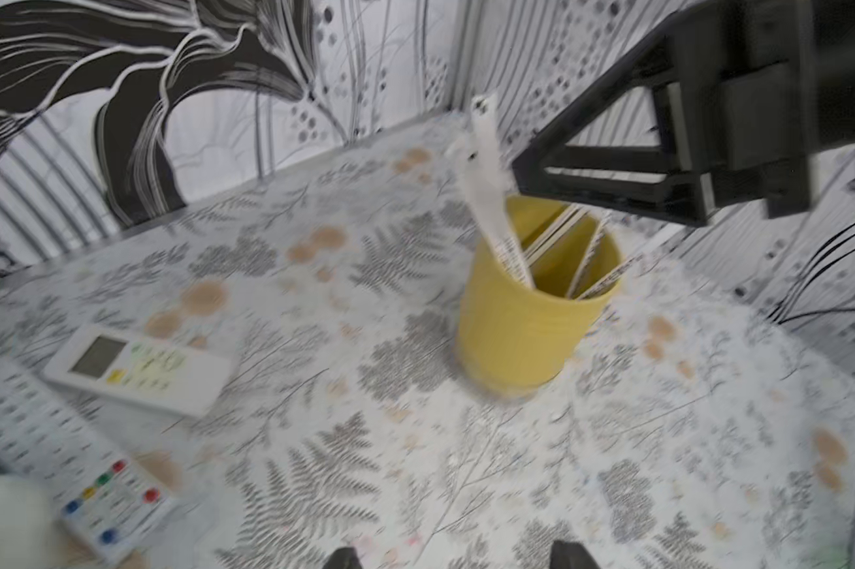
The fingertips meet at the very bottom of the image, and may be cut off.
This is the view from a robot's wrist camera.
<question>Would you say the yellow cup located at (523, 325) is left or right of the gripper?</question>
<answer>Easy: right.</answer>
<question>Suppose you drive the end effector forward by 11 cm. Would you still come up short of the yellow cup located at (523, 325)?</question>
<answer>Yep</answer>
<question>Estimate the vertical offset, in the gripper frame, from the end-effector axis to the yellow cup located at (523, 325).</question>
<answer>It's 6.7 cm down.</answer>
